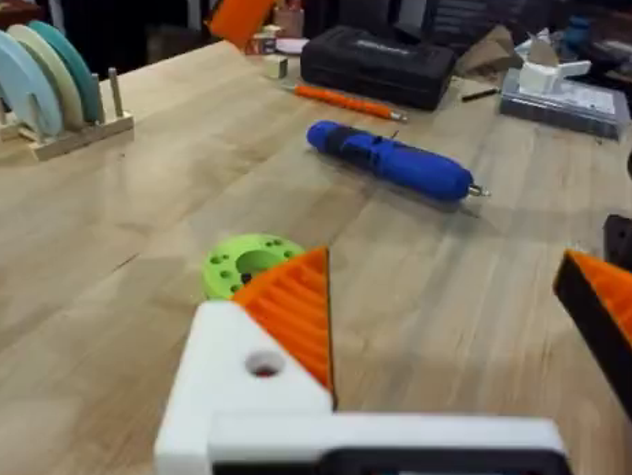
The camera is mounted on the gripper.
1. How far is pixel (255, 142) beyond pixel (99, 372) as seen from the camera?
11.6 inches
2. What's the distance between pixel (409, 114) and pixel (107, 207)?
18.3 inches
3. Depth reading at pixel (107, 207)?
19.1 inches
